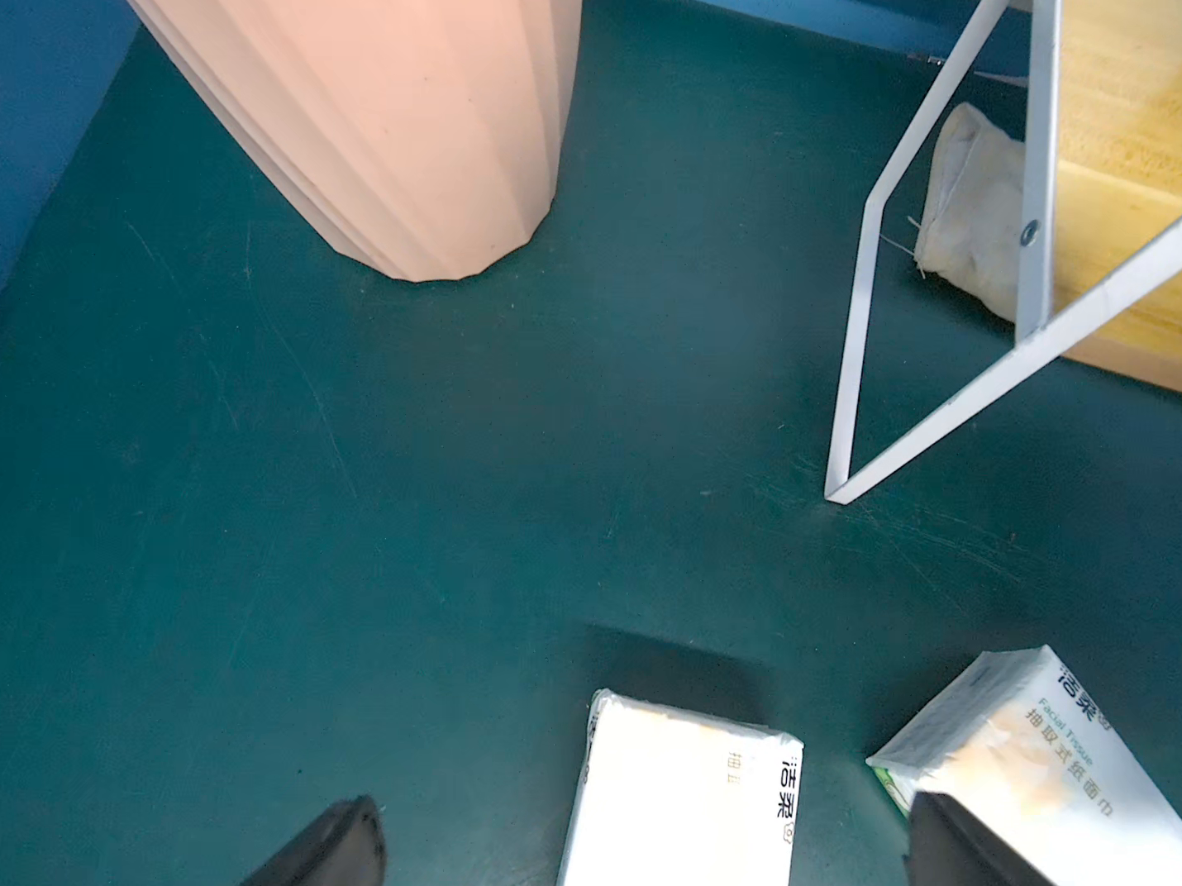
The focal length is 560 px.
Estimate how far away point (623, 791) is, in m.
0.22
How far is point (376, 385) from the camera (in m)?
0.29
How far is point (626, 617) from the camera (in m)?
0.28
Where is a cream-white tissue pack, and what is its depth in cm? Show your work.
Position in the image: (686, 804)
Opposite edges: (572, 817), (790, 859)
Apparent size = √((790 − 572)² + (859 − 817)²) = 222 px
Actual size ≈ 8.7 cm
Depth = focal length × actual size ÷ apparent size = 560 × 8.7 ÷ 222 = 21.9 cm
